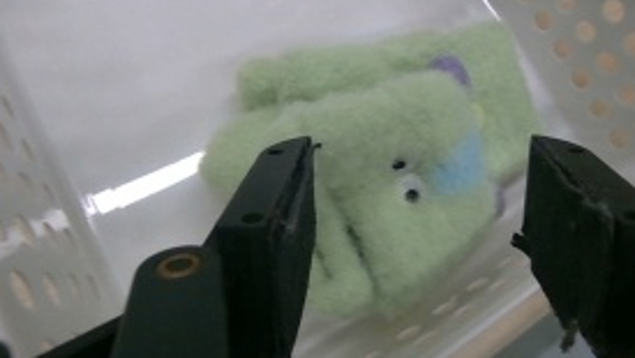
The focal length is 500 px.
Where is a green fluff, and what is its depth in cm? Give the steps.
Position in the image: (396, 128)
Opposite edges: (304, 97), (448, 269)
Size in the image = √((448 - 304)² + (269 - 97)²) = 224 px
Actual size ≈ 6.7 cm
Distance = focal length · actual size / size in the image = 500 · 6.7 / 224 = 15.0 cm
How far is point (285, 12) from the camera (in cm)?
20.7
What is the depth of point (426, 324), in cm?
16.9
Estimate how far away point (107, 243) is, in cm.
16.5
